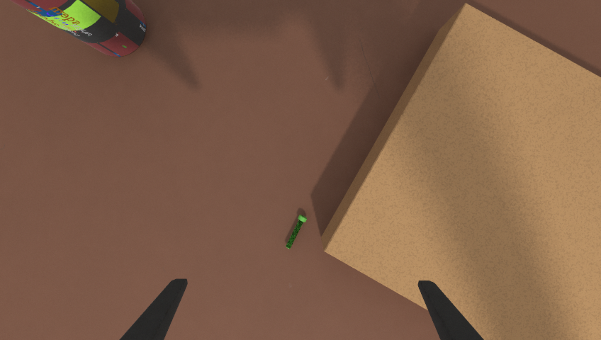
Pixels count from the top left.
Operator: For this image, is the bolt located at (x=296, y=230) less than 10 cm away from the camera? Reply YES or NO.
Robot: NO
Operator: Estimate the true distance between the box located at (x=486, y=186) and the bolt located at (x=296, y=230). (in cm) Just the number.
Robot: 15.4
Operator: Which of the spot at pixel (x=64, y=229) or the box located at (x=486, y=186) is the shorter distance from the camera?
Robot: box located at (x=486, y=186)
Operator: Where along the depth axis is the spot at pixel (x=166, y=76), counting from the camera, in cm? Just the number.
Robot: 25.1
